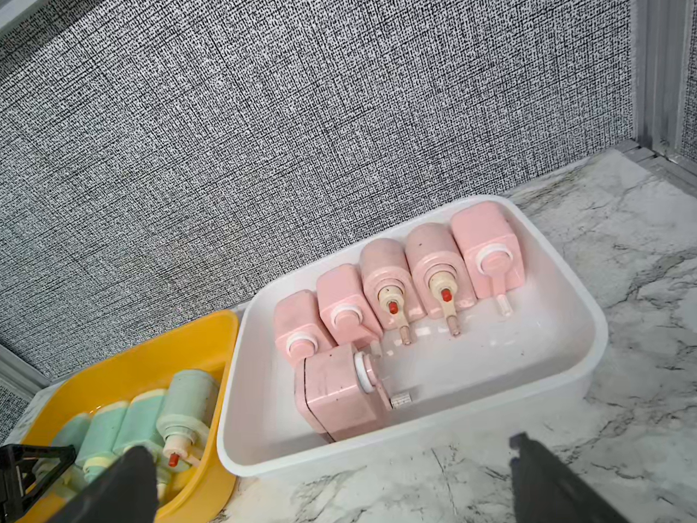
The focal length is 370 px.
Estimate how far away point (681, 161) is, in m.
0.475
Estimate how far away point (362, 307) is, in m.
0.411
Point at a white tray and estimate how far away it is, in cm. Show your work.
Pixel: (485, 380)
Edge pixels: (218, 429), (577, 278)
Span in pixels = sqrt((577 - 218)^2 + (429 - 278)^2) = 389 px
Physical span ≈ 35.5 cm
Depth = focal length * physical span / span in pixels = 370 * 35.5 / 389 = 33.8 cm
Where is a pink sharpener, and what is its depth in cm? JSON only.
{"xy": [485, 236], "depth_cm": 37.5}
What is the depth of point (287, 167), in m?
0.564
